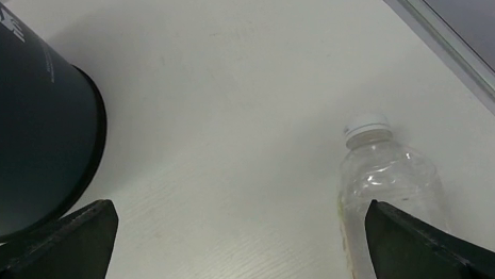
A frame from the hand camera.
Tell me the x, y, z offset in centimetres from the gripper's fingertips to the bottle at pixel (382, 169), along camera axes x right, y forward, z up.
(11.2, 17.4, 0.7)
